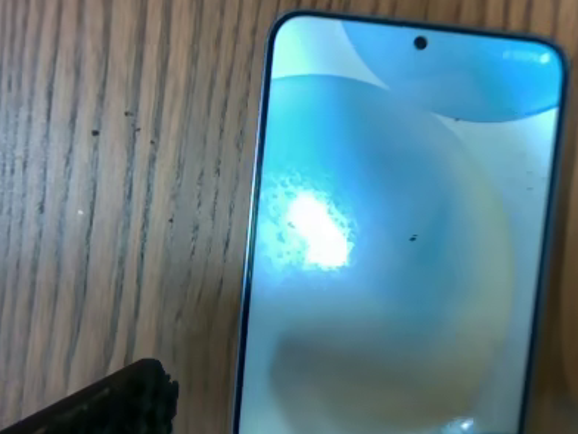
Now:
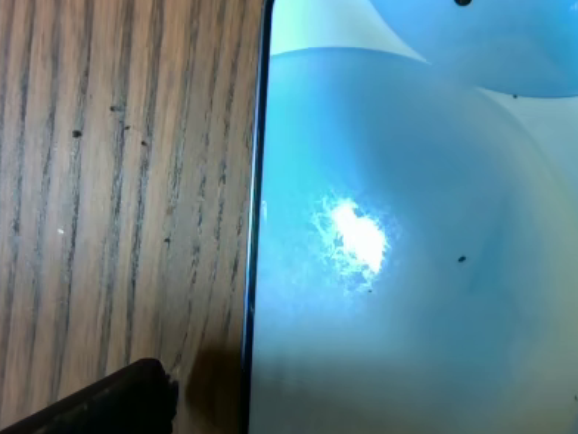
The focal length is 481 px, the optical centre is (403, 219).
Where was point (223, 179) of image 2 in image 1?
[218, 172]
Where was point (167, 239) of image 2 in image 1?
[171, 220]
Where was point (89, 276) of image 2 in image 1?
[104, 249]
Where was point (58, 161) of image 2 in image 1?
[78, 155]
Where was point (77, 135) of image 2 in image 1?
[95, 134]
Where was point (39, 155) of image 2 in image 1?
[62, 150]
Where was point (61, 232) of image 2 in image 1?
[80, 213]
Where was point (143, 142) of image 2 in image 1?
[152, 141]
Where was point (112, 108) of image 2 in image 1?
[126, 113]
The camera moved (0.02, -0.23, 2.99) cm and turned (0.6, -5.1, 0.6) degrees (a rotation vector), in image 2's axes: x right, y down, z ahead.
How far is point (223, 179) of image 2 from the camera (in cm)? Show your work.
Match in image 1: (218, 172)
Lens distortion: small
Corrected for the turn = (218, 172) rotated by (-0.6, 5.1, -0.6) degrees = (265, 180)
Parallax in x = 265 - 223 = 42 px
Pixels from centre = 265 - 403 = -138 px
Depth = (focal length * move right - pixels from centre * move ahead) / parallax = (481 * 0.02 - (-138) * 2.99) / 42 = (9.62 - (-412.62)) / 42 = 422.24 / 42 = 10.1 cm
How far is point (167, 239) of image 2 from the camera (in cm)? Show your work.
Match in image 1: (171, 220)
Lens distortion: small
Corrected for the turn = (171, 220) rotated by (-0.6, 5.1, -0.6) degrees = (222, 227)
Parallax in x = 222 - 167 = 55 px
Pixels from centre = 222 - 403 = -181 px
Depth = (focal length * move right - pixels from centre * move ahead) / parallax = (481 * 0.02 - (-181) * 2.99) / 55 = (9.62 - (-541.19)) / 55 = 550.81 / 55 = 10.0 cm
